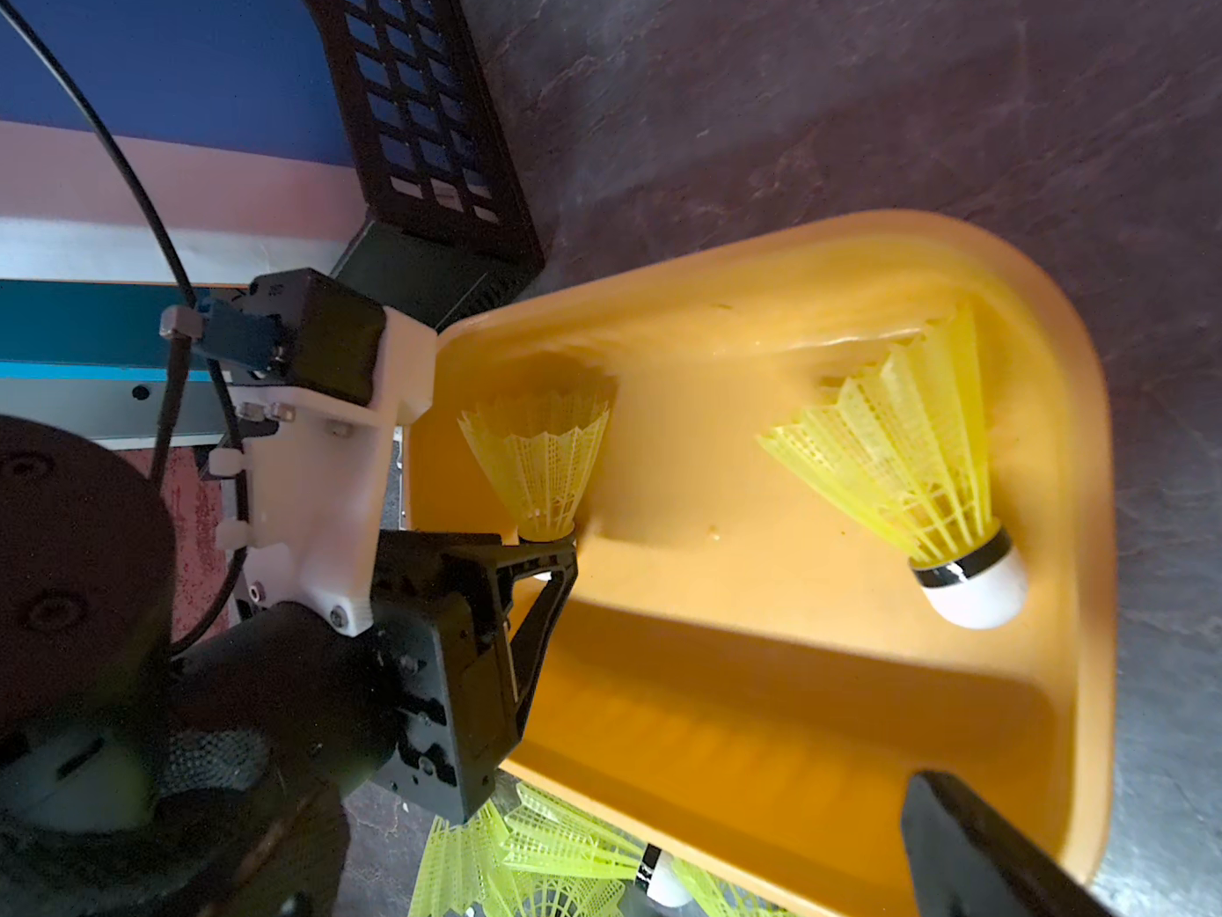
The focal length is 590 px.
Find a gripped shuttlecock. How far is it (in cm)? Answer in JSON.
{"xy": [893, 455], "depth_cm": 14.8}
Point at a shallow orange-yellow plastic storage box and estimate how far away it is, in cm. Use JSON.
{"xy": [758, 678], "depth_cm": 22.9}
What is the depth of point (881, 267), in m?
0.15
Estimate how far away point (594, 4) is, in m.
0.27
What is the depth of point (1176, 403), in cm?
15.2
